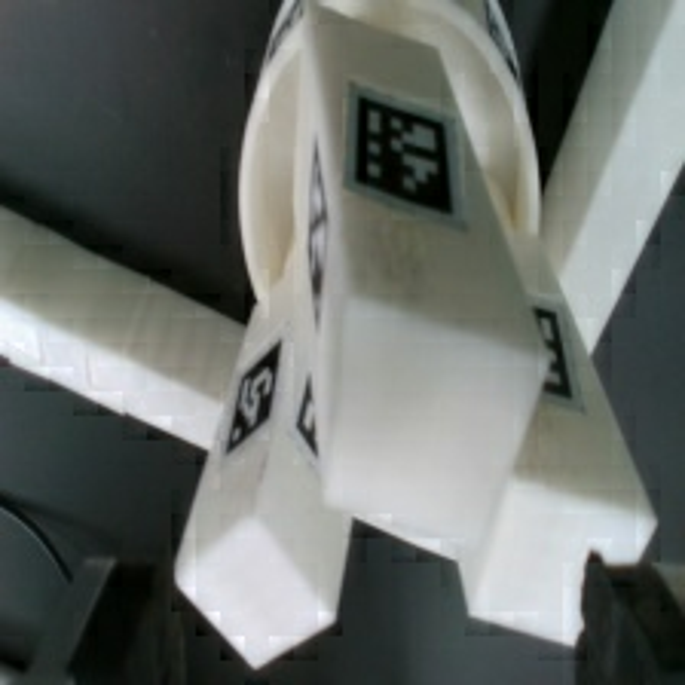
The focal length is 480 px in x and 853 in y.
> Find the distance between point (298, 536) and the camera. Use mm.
I'd estimate 140 mm.
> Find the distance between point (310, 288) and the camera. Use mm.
I'd estimate 123 mm.
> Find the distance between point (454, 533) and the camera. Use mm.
I'd estimate 104 mm.
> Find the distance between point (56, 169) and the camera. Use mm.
I'd estimate 208 mm.
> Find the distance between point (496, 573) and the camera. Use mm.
I'd estimate 134 mm.
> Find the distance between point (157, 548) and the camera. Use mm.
I'd estimate 317 mm.
